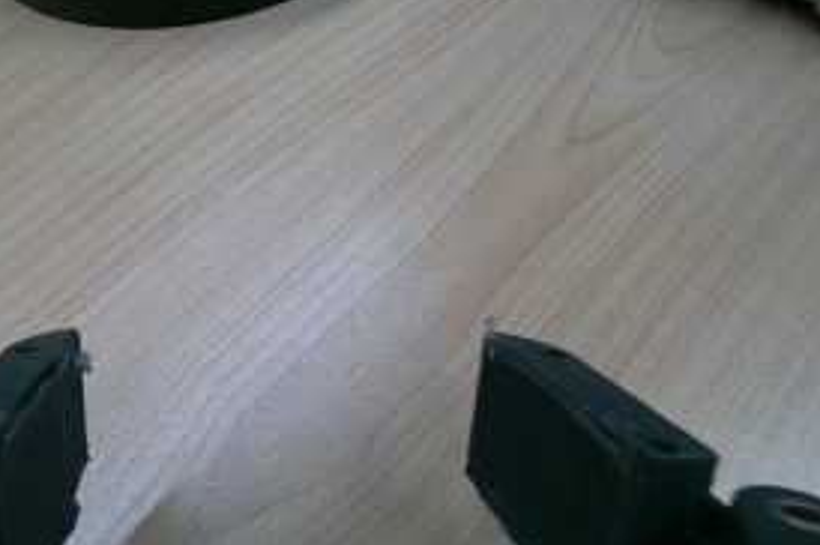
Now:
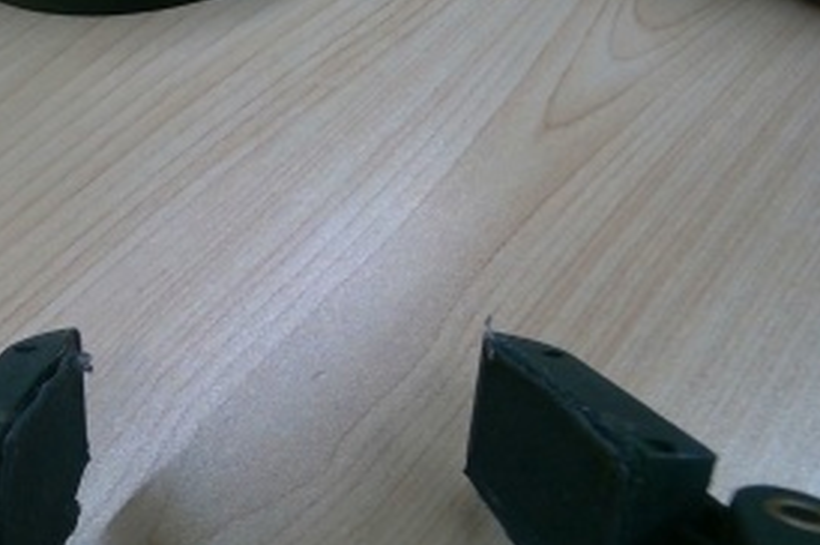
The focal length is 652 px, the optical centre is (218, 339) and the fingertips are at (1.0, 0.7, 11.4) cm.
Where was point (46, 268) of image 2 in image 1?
[92, 264]
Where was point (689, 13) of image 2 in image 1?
[706, 38]
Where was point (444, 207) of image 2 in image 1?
[473, 215]
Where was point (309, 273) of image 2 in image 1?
[345, 275]
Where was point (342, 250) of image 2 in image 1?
[376, 253]
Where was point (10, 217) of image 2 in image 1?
[57, 215]
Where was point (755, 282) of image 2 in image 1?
[771, 291]
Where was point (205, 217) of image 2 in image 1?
[244, 219]
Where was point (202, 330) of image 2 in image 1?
[241, 327]
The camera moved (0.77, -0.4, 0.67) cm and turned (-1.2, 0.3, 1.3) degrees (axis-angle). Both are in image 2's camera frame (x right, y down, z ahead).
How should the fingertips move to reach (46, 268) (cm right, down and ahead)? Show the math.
In image 1: (92, 264)
Lens distortion: small
With the camera's turn undone = (92, 264) rotated by (1.2, -0.3, -1.3) degrees = (86, 253)
Parallax in x = 86 − 46 = 40 px
Pixels from centre = 86 − 218 = -132 px
Depth = (focal length × move right − pixels from centre × move ahead) / parallax = (652 × 0.77 − (-132) × 0.67) / 40 = (502.04 − (-88.44)) / 40 = 590.48 / 40 = 14.8 cm
Right of the camera = (x − centre x) × depth / focal length = (46 − 218) × 14.8 / 652 = -3.9 cm
Down from the camera = (y − centre y) × depth / focal length = (268 − 339) × 14.8 / 652 = -1.6 cm
From the fingertips = (right, down, depth) − fingertips = (-3.9, -1.6, 14.8) − (1.0, 0.7, 11.4) = (-4.9, -2.3, 3.4) cm
If I closed now, would that point be between the fingertips? no
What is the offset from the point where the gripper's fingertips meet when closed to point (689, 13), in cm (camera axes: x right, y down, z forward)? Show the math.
In image 1: (706, 38)
Lens distortion: small, but the point shifts too little to triangulate reliably
Depth by eye ≈ 16.5 cm
Right of the camera ≈ 12.1 cm
Down from the camera ≈ -8.3 cm
From the fingertips = (right, down, depth) − fingertips = (12.1, -8.3, 16.5) − (1.0, 0.7, 11.4) = (11.1, -9.0, 5.1) cm
If I closed now, would that point be between the fingertips? no
